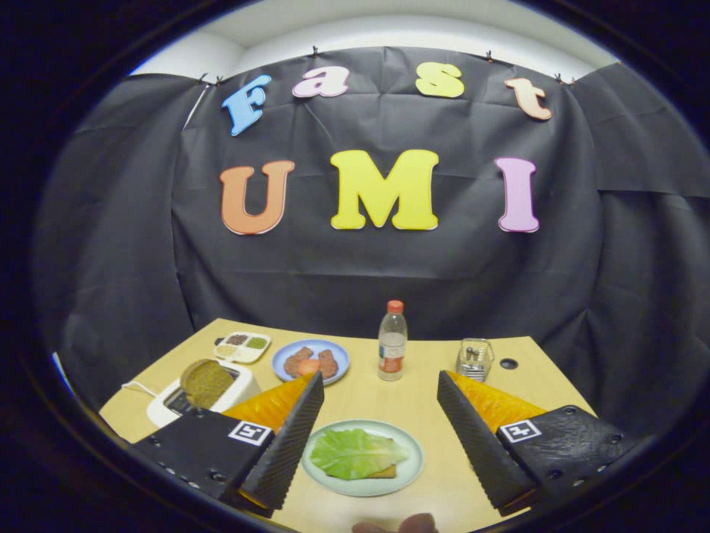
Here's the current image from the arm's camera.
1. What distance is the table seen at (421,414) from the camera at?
38.2 cm.
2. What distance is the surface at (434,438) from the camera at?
30.6 cm.
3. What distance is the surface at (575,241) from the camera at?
61.6 cm.
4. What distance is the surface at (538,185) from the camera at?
61.9 cm.
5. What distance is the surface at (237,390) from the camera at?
27.5 cm.
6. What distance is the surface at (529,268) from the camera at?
70.9 cm.
